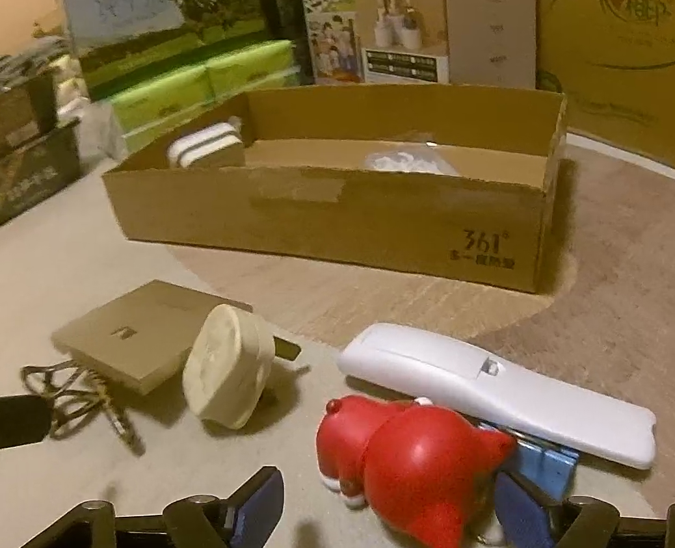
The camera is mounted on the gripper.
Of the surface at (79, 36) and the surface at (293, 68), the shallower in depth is the surface at (79, 36).
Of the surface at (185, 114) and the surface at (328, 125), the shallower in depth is the surface at (328, 125).
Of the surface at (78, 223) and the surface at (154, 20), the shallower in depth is the surface at (78, 223).
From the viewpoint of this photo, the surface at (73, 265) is 0.385 m away.
